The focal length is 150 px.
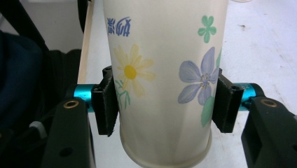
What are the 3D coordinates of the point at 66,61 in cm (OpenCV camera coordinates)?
(-18.3, -5.0, 33.7)

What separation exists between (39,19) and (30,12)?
11.9 cm

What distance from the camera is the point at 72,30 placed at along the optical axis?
111.3cm

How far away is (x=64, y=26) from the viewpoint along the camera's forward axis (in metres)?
1.129

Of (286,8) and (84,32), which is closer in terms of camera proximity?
(84,32)

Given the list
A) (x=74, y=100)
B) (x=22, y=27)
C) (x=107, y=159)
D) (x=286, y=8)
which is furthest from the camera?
(x=22, y=27)

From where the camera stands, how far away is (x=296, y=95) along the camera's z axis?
0.202m

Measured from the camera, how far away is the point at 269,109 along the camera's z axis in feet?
0.204

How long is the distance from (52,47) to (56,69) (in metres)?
0.890

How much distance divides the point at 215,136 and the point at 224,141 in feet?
0.037

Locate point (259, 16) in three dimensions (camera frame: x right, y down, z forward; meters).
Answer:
(0.198, -0.120, 0.270)

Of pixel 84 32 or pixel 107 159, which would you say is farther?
pixel 84 32

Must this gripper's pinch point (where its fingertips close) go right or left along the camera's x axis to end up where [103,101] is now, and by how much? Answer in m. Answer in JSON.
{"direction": "left", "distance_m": 0.030}

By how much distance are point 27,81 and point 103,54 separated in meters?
0.148

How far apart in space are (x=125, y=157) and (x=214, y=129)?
0.356ft

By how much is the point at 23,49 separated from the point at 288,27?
1.554 feet

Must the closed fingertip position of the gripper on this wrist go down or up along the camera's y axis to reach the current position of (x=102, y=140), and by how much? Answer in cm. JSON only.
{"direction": "down", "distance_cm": 6.0}

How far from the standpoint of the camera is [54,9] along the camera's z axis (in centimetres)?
120.5

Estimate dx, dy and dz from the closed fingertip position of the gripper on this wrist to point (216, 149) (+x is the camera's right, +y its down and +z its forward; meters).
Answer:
(0.069, 0.069, 0.059)

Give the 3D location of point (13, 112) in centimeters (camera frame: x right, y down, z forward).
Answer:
(-21.0, 4.4, 23.4)

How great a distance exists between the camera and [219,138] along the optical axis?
178mm

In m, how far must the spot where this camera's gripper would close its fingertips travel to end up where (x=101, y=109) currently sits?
0.051

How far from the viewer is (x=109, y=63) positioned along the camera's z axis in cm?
22.4

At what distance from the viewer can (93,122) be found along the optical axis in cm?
18.5

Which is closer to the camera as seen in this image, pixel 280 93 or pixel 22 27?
pixel 280 93

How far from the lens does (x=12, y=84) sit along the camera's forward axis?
9.44 inches

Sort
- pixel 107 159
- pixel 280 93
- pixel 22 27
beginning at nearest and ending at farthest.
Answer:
1. pixel 107 159
2. pixel 280 93
3. pixel 22 27
